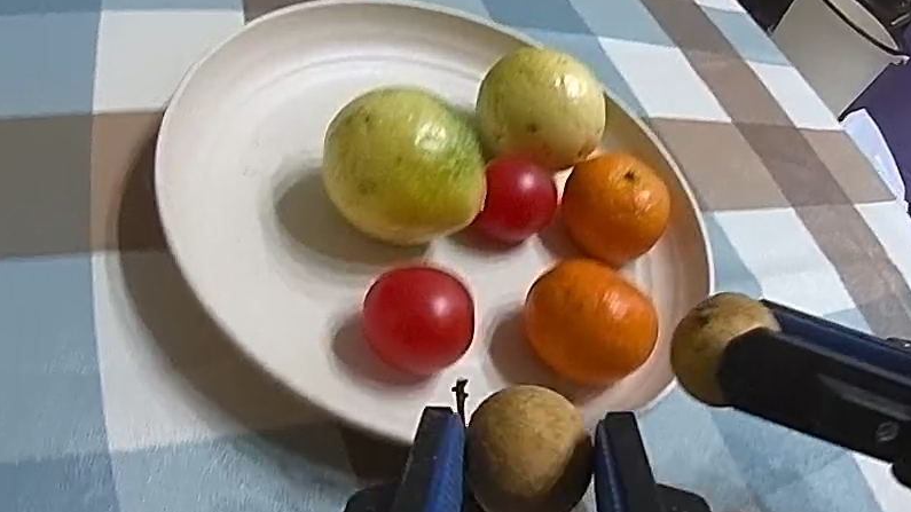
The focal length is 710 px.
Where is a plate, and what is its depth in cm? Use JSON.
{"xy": [228, 171], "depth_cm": 28.6}
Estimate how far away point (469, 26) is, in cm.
38.2
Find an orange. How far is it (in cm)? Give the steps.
Pixel: (590, 320)
Edges: (534, 283), (640, 367)
Span in pixels = √((640 - 534)² + (367 - 283)²) = 135 px
Physical span ≈ 5.4 cm
Depth = focal length × physical span / span in pixels = 710 × 5.4 / 135 = 28.4 cm
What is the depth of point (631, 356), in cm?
27.3
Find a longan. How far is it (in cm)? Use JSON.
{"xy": [528, 456], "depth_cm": 12.6}
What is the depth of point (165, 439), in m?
0.213
